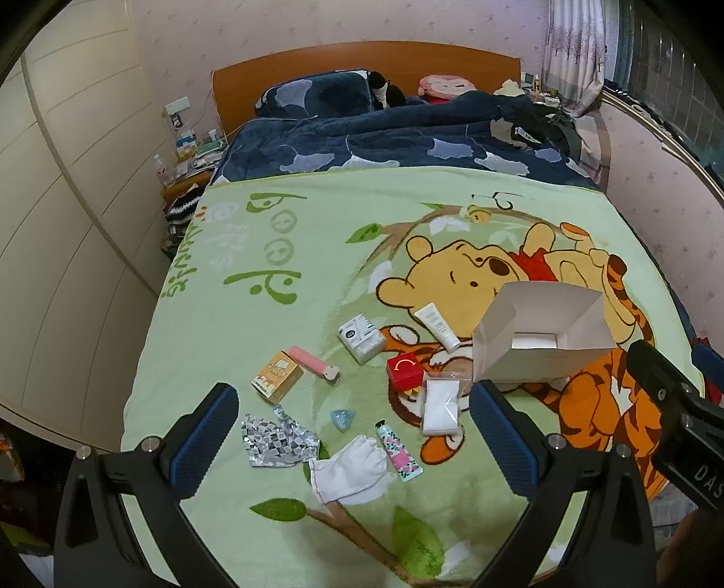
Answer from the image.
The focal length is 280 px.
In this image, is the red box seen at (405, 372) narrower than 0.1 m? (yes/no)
yes

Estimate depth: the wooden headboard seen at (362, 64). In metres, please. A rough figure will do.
approx. 1.12 m

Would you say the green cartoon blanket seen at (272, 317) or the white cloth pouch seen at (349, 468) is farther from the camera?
the green cartoon blanket

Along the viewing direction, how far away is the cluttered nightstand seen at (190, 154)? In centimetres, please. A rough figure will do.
approx. 136 cm

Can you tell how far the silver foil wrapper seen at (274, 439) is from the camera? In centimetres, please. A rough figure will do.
approx. 38 cm

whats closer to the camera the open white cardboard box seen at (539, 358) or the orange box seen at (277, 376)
the open white cardboard box

